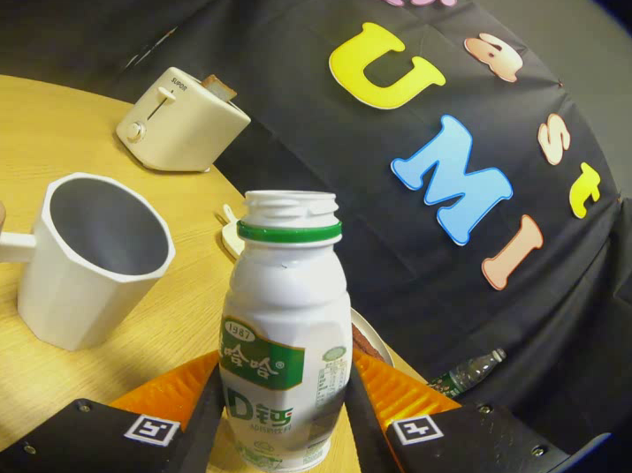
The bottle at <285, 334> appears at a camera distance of 91 millimeters.
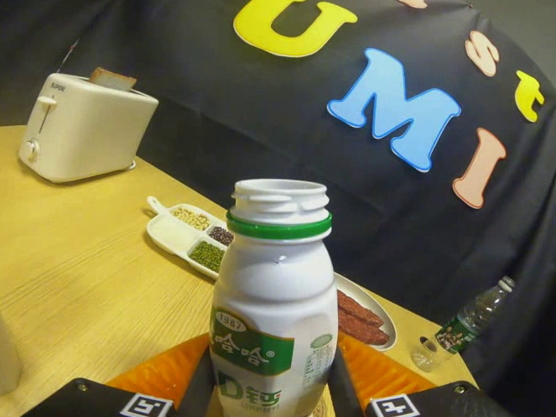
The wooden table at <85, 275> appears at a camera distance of 226 millimeters.
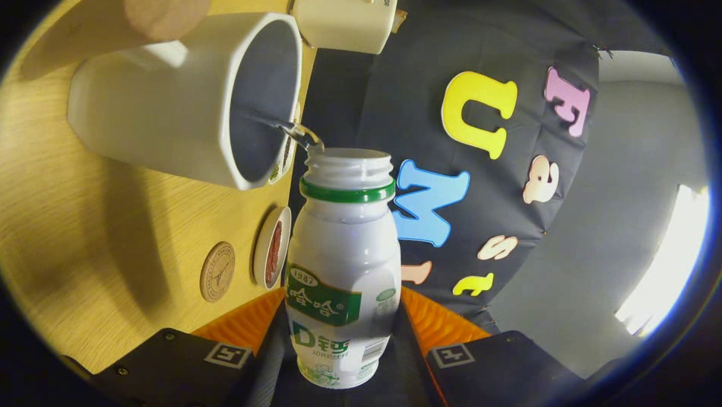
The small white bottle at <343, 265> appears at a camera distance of 94 millimeters.
